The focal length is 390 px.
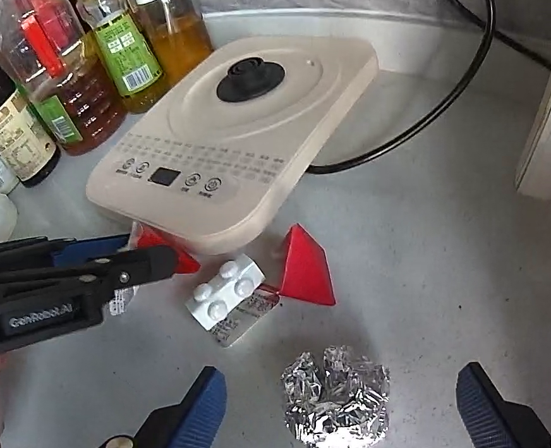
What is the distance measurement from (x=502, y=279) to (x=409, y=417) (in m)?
0.087

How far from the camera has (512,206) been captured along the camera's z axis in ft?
0.657

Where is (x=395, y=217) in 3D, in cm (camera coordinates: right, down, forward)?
(6.9, -0.5, 21.7)

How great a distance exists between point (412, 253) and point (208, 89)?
219mm

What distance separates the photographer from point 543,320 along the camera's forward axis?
15.5 centimetres

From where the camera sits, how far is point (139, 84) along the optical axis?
14.08 inches

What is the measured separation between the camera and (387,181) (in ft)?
0.776

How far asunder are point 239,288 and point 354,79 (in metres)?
0.176

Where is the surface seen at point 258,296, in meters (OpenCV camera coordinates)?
(-0.010, 0.038, 0.203)

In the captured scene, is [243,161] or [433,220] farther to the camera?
[243,161]

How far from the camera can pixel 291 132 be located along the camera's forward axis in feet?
0.806

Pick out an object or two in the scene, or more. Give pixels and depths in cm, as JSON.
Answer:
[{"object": "red triangular scrap", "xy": [306, 269], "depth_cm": 18.8}, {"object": "crumpled foil ball", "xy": [337, 411], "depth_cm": 12.8}]

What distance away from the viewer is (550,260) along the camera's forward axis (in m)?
0.172

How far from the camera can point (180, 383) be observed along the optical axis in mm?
190

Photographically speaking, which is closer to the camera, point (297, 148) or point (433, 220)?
point (433, 220)

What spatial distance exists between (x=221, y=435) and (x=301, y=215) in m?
0.134

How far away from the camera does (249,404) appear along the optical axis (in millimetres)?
174
